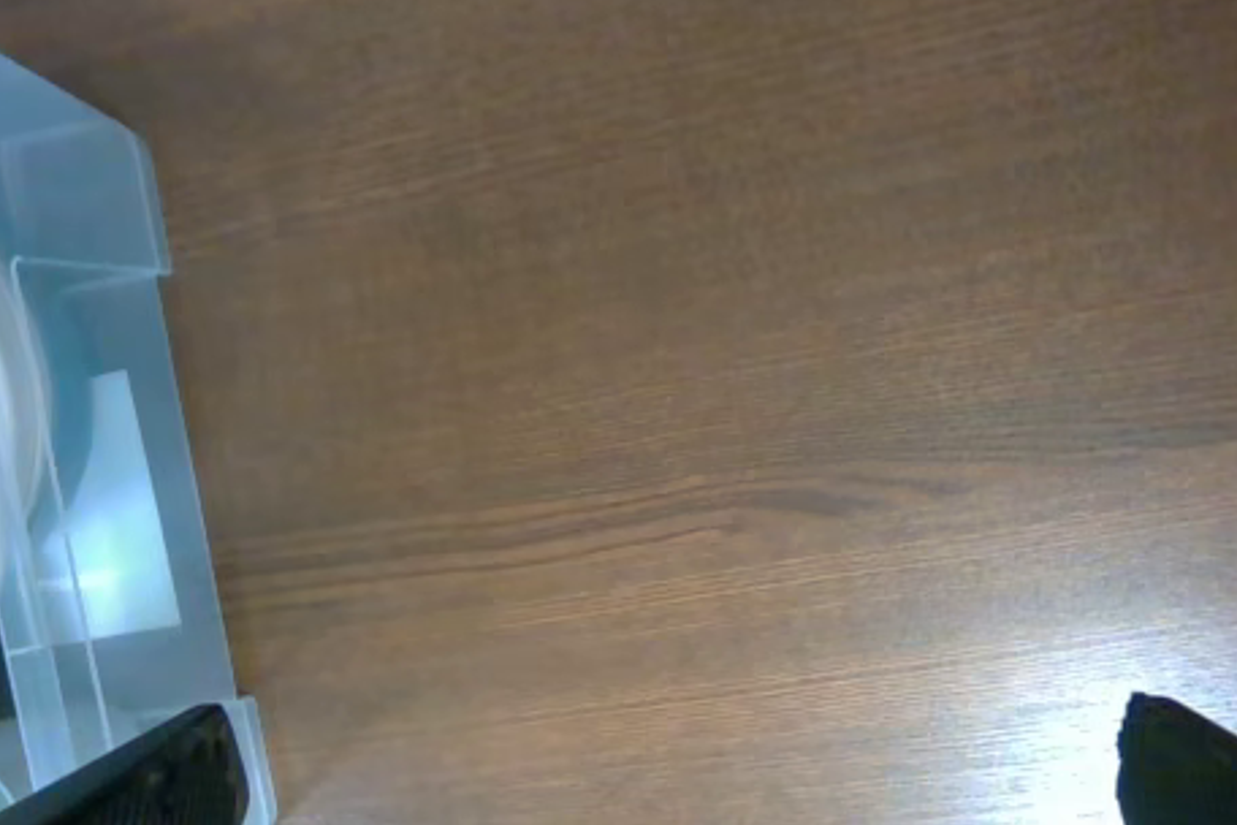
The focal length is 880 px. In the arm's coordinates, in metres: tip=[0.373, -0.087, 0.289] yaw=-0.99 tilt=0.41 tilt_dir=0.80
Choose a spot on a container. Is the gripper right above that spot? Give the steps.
Container: at (20, 172)
Where the gripper would land: (724, 488)
Error right in the picture ≈ -0.261 m
Error up in the picture ≈ 0.123 m
Picture right, in the arm's axes = (cos(yaw), sin(yaw)) = (cos(-0.99), sin(-0.99)) = (0.549, -0.836)
Picture up, in the arm's axes = (-sin(yaw), cos(yaw)) = (0.836, 0.549)
Move = error right × picture right + error up × picture up = -0.261 × (0.549, -0.836) + 0.123 × (0.836, 0.549) = (-0.040, 0.286) m
Target = tip + move = (0.373, -0.087) + (-0.040, 0.286) = (0.333, 0.199) m
Length of the move = √((-0.040)² + 0.286²) = 0.289 m
Lined up (within 0.02 m)? 0.289 ≥ 0.02, so no
